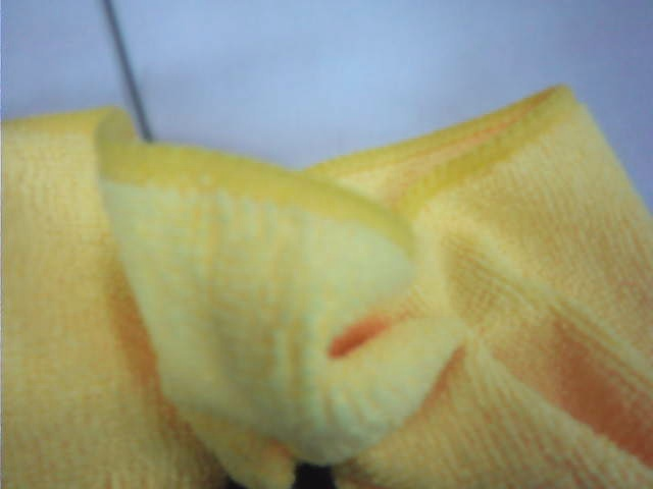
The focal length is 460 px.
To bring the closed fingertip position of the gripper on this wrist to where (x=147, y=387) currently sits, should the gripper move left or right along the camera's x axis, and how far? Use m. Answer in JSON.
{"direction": "left", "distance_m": 0.027}

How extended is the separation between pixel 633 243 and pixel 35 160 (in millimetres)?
132

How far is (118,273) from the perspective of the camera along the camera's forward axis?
0.093m

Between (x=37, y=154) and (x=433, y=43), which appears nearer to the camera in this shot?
(x=37, y=154)

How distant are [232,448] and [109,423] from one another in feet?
0.082

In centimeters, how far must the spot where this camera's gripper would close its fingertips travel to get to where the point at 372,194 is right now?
5.4

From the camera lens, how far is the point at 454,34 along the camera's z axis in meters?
0.125

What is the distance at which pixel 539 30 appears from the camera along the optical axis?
12.8 centimetres

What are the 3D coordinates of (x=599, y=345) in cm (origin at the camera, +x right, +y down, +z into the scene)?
(5.8, 2.2, 10.3)

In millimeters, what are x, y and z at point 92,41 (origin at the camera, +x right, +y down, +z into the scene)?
(-59, -50, 114)

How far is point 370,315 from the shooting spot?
0.312 feet

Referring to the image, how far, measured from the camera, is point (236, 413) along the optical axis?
0.267ft

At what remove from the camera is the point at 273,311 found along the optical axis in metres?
0.081

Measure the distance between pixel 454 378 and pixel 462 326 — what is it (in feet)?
0.042

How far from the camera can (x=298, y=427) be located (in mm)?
81

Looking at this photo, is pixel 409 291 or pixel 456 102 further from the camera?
pixel 456 102

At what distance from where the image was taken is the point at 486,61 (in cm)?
12.5

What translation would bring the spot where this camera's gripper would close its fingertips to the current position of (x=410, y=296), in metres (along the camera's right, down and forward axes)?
(0.026, -0.027, 0.006)

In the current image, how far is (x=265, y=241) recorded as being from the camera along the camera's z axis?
0.270ft

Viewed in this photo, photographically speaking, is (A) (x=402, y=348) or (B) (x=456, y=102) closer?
(A) (x=402, y=348)

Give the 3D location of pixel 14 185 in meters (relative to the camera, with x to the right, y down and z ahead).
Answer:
(-0.065, -0.012, 0.094)

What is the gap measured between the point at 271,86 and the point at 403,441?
0.088 meters

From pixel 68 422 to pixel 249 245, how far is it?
4.9 centimetres

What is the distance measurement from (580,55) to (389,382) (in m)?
0.106
